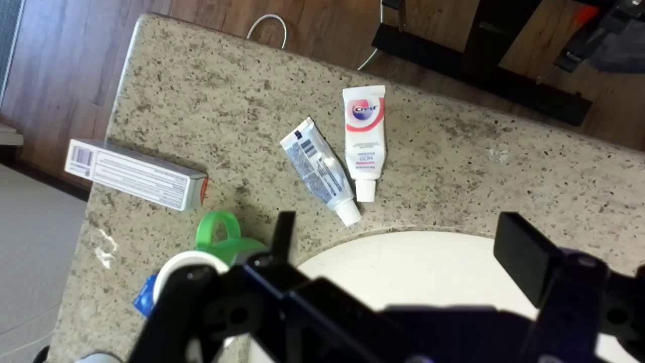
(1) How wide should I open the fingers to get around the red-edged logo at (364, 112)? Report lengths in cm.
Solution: Probably around 3.1 cm.
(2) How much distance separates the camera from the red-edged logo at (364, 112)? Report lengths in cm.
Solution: Looks like 32.1 cm.
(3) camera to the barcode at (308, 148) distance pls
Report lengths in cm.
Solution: Roughly 33.3 cm from the viewpoint.
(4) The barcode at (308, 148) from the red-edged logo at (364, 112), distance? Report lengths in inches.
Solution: Just about 2.3 in.
